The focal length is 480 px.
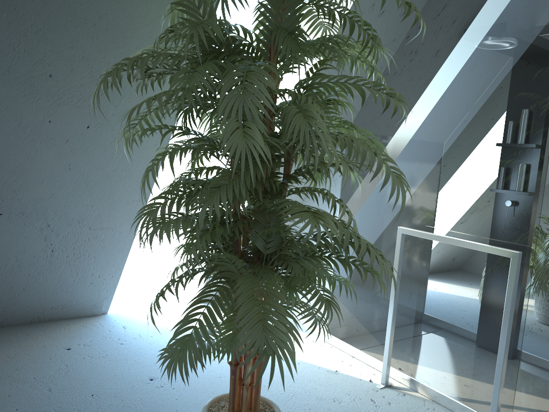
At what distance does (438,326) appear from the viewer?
2.41m

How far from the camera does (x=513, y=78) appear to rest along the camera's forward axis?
6.89ft

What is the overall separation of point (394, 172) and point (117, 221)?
6.01 feet

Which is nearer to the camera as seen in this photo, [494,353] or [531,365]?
[494,353]

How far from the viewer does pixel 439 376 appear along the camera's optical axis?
2.40 metres

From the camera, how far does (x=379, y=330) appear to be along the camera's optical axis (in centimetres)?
272

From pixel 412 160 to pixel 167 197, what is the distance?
1544 millimetres

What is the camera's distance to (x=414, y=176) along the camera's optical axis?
2.53 meters

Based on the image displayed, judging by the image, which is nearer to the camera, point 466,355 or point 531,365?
point 466,355

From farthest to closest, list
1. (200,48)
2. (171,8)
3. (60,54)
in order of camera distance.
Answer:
(60,54) → (171,8) → (200,48)

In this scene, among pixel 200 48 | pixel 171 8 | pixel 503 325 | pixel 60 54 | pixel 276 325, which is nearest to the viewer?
pixel 276 325

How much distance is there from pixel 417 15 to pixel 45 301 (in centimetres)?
261

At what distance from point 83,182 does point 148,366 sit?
1030 mm

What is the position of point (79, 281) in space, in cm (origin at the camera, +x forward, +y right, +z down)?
(291, -120, 46)

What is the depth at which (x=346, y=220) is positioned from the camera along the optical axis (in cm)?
294

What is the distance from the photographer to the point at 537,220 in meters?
2.01

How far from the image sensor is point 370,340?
9.11 feet

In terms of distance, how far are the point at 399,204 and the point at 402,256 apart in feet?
0.94

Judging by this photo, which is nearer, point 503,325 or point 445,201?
point 503,325

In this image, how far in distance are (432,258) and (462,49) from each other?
1041 mm

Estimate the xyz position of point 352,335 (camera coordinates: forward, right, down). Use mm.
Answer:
(2899, 476, 786)

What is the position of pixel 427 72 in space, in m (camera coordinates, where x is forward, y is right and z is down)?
(2.47, 0.79, -0.69)

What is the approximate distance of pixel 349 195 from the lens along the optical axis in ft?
9.60
